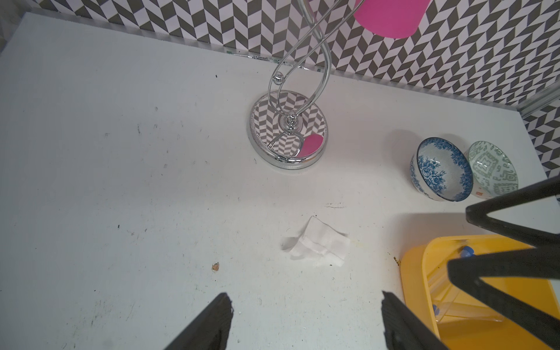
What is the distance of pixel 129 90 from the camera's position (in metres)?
0.336

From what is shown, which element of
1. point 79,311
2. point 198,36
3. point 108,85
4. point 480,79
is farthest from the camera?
point 480,79

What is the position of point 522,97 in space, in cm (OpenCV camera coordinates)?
(65.7, -23.3, 56.0)

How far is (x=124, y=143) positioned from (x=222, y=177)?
0.519ft

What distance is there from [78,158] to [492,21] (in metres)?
0.757

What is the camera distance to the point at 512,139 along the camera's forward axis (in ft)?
1.750

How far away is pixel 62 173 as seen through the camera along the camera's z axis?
27.5cm

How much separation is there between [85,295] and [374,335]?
38.9cm

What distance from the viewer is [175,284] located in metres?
0.260

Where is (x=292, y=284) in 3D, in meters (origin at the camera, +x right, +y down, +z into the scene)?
(0.000, 0.139, 0.290)

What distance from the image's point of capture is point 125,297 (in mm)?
246

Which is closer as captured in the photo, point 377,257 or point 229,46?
point 377,257

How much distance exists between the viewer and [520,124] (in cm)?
56.6

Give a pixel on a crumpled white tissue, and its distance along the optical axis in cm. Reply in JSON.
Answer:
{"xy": [321, 243], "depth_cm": 31.9}

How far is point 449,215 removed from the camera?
39.6 cm

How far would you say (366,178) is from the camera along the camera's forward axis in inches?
15.07

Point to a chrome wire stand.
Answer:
(288,130)

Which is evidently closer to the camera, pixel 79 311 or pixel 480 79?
pixel 79 311

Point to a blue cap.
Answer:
(467, 252)

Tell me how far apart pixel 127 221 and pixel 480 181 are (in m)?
0.664
